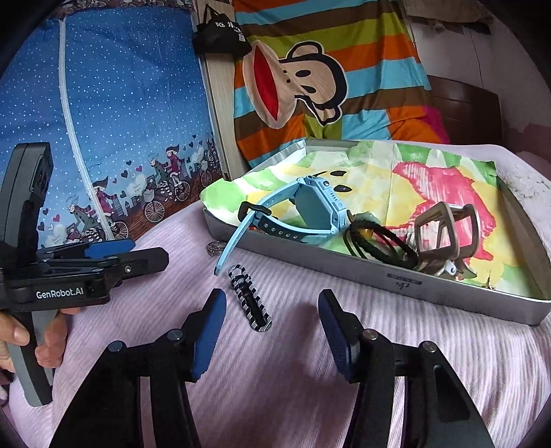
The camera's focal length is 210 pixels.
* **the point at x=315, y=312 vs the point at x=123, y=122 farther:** the point at x=123, y=122
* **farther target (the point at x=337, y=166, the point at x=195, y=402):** the point at x=337, y=166
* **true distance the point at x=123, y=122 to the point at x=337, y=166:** 0.802 m
